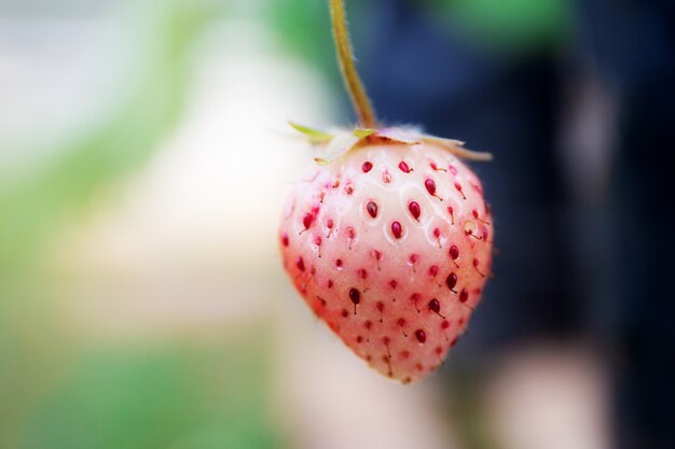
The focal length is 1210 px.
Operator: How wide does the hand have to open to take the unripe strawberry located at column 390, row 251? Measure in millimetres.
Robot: Around 19 mm.
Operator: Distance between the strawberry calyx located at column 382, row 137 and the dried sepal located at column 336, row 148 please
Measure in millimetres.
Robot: Around 4 mm.
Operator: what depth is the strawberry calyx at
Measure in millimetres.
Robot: Around 113 mm.
